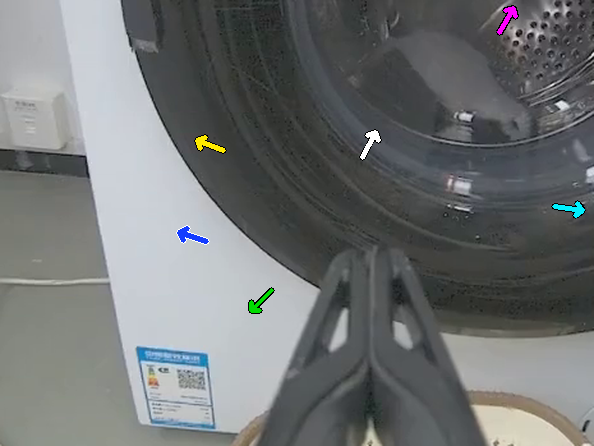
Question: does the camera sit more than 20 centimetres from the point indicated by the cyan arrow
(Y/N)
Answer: Y

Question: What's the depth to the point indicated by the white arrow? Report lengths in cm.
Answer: Around 47.9 centimetres

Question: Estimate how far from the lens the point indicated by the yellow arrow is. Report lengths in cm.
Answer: Around 44.4 centimetres

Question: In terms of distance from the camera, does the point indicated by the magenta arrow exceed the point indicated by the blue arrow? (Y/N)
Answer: N

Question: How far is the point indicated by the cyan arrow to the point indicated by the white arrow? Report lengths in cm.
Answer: Around 16.5 centimetres

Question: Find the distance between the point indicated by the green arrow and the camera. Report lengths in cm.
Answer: Around 56.0 centimetres

